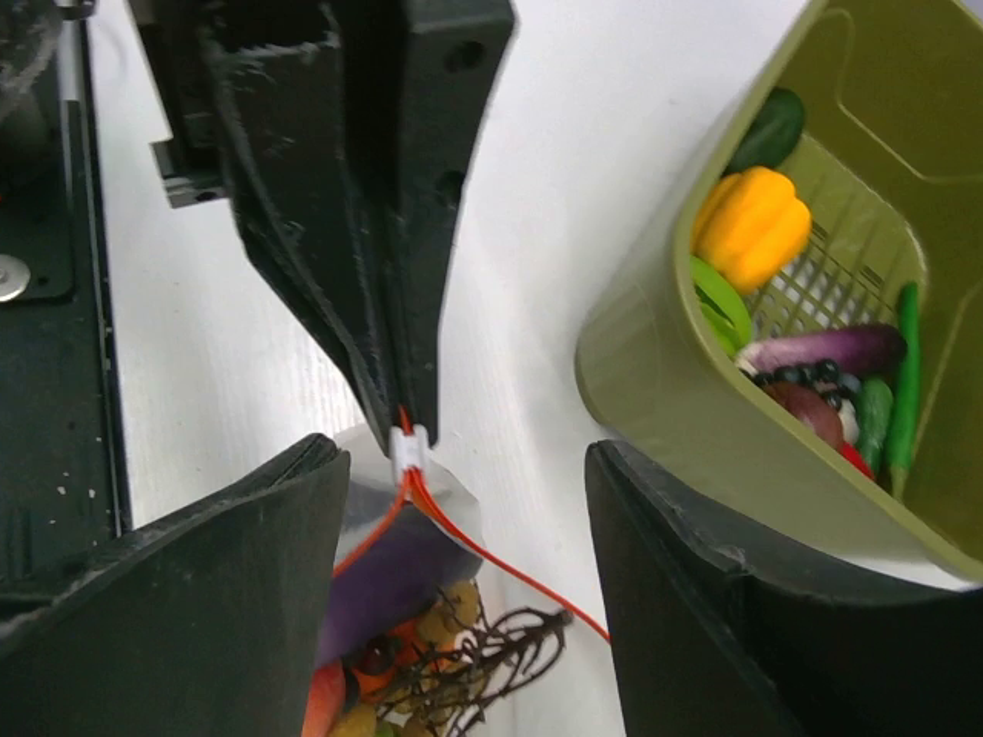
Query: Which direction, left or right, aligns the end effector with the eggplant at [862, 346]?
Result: right
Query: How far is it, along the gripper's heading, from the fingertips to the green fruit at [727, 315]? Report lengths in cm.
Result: roughly 23.2 cm
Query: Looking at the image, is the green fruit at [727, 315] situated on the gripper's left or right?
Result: right
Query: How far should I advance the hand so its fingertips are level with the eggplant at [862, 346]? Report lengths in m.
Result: roughly 0.240 m
